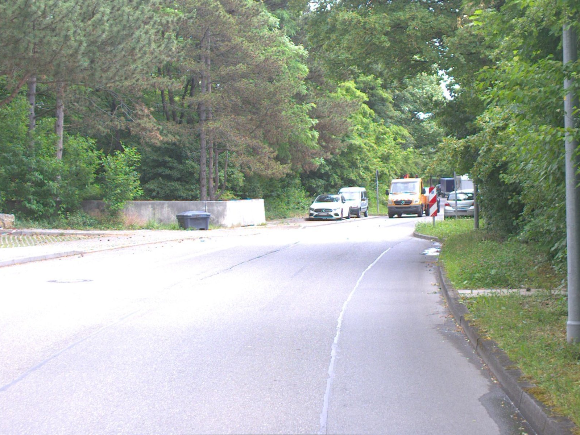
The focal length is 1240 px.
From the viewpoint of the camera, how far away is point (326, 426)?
316 inches

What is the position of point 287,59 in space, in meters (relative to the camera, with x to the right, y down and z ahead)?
(-0.10, -6.59, 52.35)

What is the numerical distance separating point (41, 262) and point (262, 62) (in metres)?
29.3

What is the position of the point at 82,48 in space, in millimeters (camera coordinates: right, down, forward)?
(-6134, -4954, 36609)

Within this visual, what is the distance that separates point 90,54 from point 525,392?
2842 cm

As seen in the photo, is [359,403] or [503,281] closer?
[359,403]

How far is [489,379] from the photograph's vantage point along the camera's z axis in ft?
32.9

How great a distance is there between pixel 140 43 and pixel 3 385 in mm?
32271

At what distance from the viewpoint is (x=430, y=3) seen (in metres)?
28.0

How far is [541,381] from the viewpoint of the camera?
8902 millimetres

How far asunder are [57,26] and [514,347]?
27.7 meters

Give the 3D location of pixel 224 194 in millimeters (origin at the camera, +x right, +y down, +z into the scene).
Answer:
(-2903, -1035, 54911)

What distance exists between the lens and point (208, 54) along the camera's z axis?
52.7 metres

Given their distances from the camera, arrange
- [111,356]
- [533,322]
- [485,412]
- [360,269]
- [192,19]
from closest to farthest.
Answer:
[485,412] < [111,356] < [533,322] < [360,269] < [192,19]

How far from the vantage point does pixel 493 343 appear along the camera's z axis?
1123cm

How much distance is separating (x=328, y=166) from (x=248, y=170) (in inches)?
404

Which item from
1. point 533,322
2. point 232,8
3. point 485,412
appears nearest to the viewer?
point 485,412

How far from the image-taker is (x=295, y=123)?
54188 mm

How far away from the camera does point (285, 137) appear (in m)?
54.5

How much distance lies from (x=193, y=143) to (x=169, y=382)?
163 feet

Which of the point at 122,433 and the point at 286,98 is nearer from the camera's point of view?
the point at 122,433

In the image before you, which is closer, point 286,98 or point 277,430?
point 277,430

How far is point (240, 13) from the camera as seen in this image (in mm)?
54358
